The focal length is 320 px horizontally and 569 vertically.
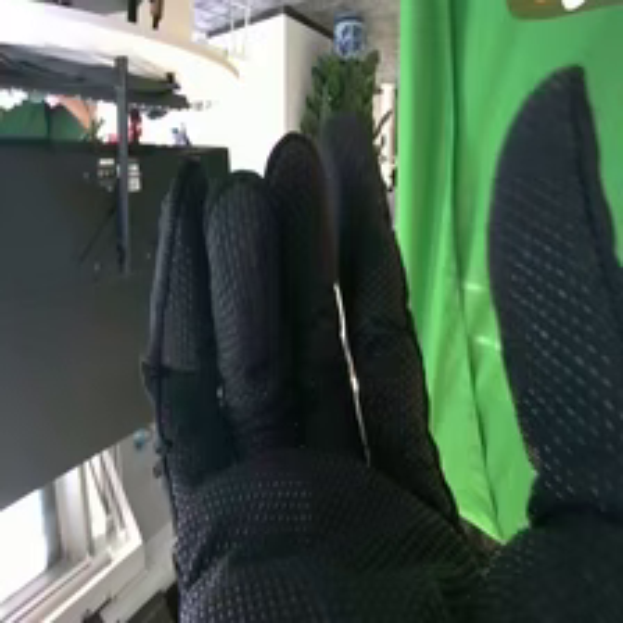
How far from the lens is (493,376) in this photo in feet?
4.372

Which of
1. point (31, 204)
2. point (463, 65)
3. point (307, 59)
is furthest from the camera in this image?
point (307, 59)

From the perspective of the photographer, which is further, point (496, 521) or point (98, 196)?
point (496, 521)

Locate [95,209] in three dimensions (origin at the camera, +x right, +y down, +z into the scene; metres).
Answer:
(-0.390, -0.100, 0.555)

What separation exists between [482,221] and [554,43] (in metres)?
0.411

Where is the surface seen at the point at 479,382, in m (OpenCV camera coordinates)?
(0.720, 0.179, 1.364)

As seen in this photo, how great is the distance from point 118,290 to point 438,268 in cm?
124.4

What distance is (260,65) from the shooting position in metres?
2.967

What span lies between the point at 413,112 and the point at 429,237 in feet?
1.071

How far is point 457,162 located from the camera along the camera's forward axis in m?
1.349

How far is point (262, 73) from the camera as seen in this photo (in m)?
2.965

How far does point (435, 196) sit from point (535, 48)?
45.4cm

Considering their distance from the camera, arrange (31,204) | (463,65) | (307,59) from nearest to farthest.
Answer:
1. (31,204)
2. (463,65)
3. (307,59)

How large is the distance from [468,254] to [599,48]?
0.548 metres

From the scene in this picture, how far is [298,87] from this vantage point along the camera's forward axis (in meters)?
2.941

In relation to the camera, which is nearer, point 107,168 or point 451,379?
point 107,168

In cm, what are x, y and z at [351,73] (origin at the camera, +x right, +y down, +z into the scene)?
(33.6, -119.6, 282.7)

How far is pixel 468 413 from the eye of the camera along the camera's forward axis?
1397 mm

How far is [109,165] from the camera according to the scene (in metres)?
0.554

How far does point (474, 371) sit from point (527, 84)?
0.668m

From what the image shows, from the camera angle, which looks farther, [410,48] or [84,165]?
[410,48]

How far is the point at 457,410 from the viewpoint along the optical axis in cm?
142.3

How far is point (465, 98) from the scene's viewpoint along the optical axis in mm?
1312
